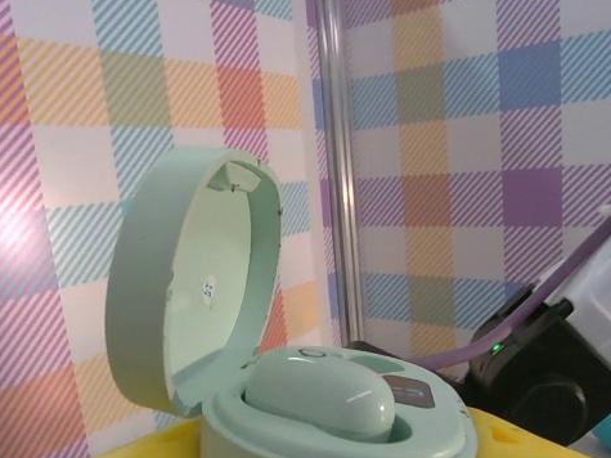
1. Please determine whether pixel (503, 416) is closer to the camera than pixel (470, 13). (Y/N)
Y
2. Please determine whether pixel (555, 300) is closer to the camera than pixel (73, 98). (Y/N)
Y
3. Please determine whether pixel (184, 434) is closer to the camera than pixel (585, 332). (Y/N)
Y
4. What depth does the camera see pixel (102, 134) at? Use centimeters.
roughly 60.9 centimetres
